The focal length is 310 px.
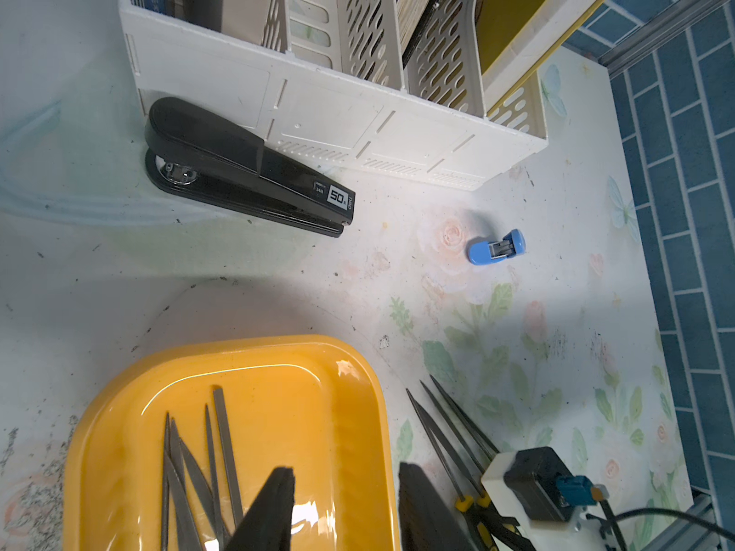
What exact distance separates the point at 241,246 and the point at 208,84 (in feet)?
0.331

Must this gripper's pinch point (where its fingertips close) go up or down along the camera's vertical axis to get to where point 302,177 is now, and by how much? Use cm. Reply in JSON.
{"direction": "up", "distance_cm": 12.1}

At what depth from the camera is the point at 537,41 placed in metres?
0.253

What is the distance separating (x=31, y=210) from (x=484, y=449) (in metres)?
0.415

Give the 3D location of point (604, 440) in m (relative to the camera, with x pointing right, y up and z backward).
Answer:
(0.318, -0.209, -0.428)

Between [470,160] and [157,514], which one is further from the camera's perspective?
[470,160]

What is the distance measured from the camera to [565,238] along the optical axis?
46.1cm

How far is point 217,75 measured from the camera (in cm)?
18.4

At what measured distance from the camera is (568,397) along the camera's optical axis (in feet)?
1.325

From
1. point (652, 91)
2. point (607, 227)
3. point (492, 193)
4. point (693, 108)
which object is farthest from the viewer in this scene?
point (652, 91)

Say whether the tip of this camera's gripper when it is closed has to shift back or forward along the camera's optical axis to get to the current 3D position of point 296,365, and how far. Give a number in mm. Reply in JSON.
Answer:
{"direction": "forward", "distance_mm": 145}

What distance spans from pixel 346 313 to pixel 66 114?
0.774ft

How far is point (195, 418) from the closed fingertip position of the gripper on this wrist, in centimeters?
15.9

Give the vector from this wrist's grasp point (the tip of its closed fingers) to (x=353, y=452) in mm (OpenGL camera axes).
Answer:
(-5, -69, -133)

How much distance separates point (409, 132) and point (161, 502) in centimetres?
30.5

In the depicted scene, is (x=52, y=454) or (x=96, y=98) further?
(x=96, y=98)

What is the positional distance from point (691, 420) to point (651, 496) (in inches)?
7.47

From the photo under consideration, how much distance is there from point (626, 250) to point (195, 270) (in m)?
0.645

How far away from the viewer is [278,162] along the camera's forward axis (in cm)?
21.2

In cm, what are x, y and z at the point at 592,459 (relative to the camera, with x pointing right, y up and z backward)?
(28.9, -22.4, -40.8)

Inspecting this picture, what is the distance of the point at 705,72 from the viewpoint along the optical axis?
561 mm

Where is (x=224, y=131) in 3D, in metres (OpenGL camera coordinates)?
(-0.089, 0.083, -0.191)

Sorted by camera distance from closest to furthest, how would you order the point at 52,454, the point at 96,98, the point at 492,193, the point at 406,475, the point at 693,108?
1. the point at 406,475
2. the point at 52,454
3. the point at 96,98
4. the point at 492,193
5. the point at 693,108

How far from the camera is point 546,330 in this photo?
0.405 m

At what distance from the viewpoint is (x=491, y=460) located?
323 mm

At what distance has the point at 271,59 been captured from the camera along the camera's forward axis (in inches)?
7.12
